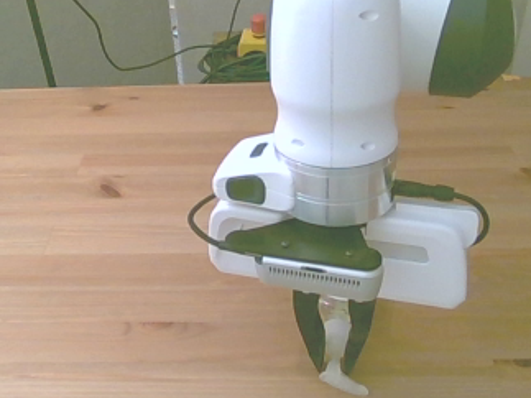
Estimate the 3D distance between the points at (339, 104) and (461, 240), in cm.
13.6
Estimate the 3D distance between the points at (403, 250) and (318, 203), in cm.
8.0
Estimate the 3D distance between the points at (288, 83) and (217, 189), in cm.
11.0
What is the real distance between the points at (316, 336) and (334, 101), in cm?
23.6
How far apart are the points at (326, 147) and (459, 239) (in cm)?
11.7
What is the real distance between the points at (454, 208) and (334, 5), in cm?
17.3
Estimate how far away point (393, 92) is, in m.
0.42
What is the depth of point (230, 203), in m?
0.48
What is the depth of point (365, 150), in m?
0.42
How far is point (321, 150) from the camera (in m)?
0.42
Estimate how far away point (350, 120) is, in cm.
41.0
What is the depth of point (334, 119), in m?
0.41
